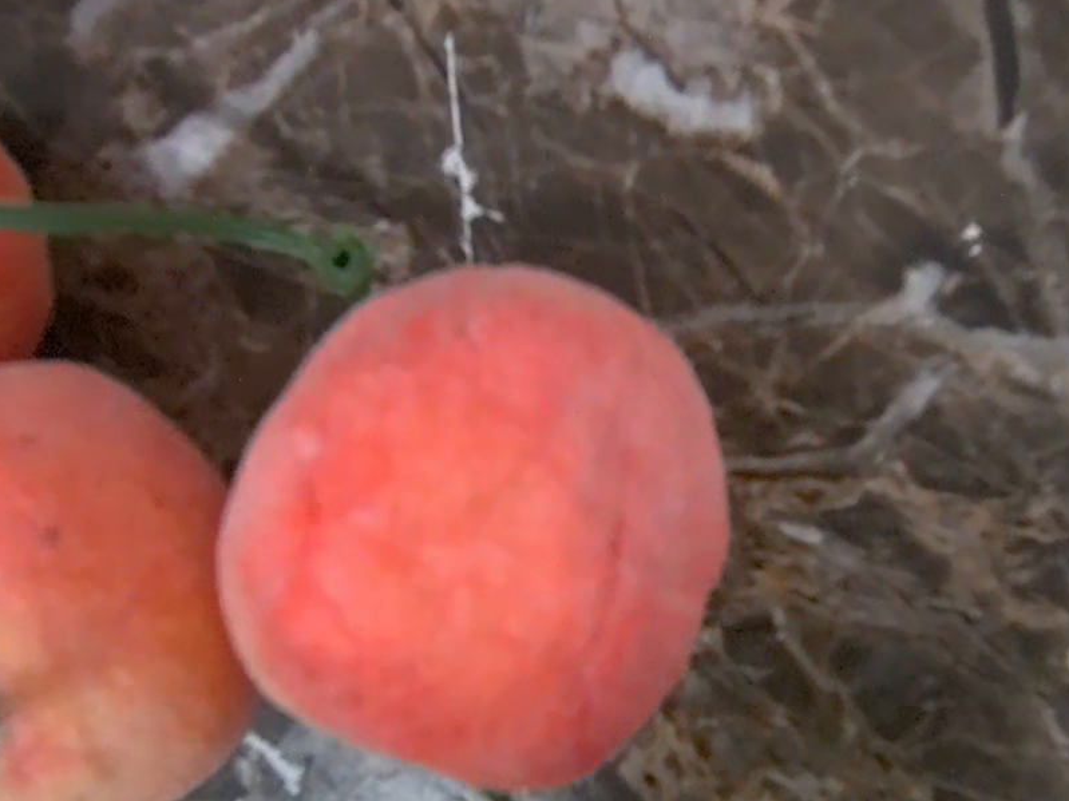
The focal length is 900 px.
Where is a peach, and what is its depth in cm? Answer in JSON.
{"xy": [475, 520], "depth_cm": 5.9}
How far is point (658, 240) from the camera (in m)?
0.094
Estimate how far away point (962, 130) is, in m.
0.090
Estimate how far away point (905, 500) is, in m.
0.094
